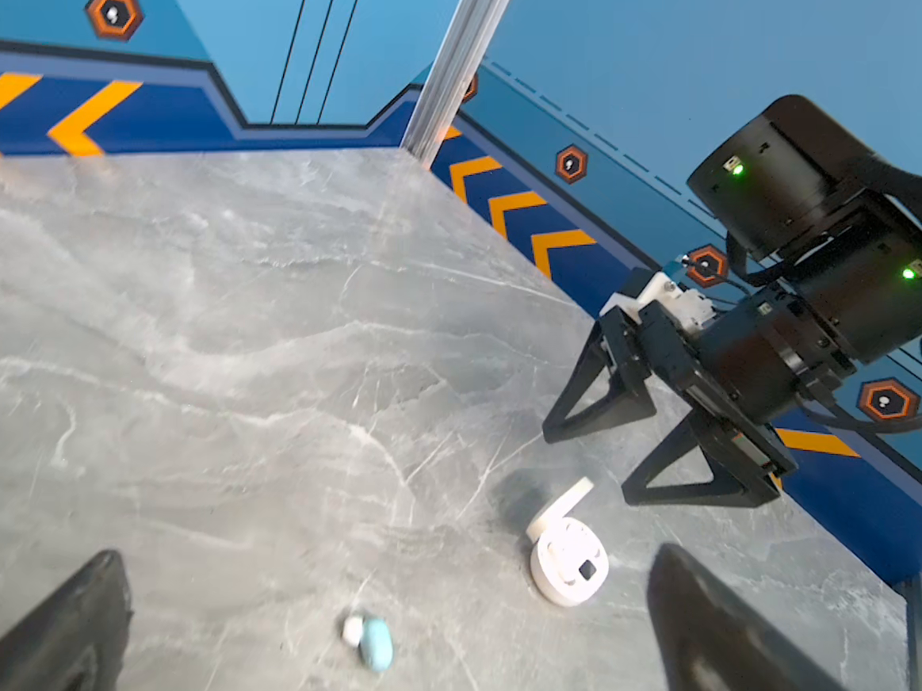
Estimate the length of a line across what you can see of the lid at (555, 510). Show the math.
True size ≈ 5.4 cm
Edges: (528, 534), (590, 481)
Size in the image = √((590 − 528)² + (534 − 481)²) = 82 px
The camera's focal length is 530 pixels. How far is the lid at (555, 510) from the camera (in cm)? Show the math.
Depth = focal length × true size ÷ size in the image = 530 × 5.4 ÷ 82 = 34.9 cm
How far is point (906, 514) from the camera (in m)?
0.522
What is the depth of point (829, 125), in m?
0.266
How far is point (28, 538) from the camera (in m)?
0.248
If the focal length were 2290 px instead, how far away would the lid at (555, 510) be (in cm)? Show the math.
Depth = focal length × true size ÷ size in the image = 2290 × 5.4 ÷ 82 = 150.8 cm
